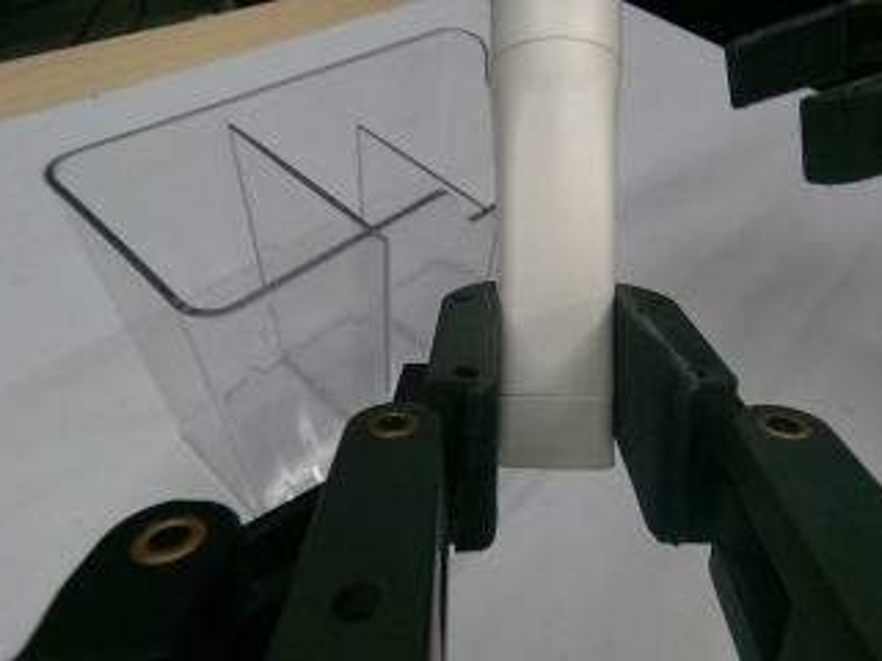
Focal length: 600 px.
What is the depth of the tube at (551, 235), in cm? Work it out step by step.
Real span ~ 1.7 cm
Endpoints: (500, 235), (613, 235)
Span in pixels = 613 - 500 = 113 px
Distance from the camera = focal length * real span / span in pixels = 600 * 1.7 / 113 = 9.0 cm
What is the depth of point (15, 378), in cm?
20.2
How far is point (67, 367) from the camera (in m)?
0.21
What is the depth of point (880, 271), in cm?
31.5
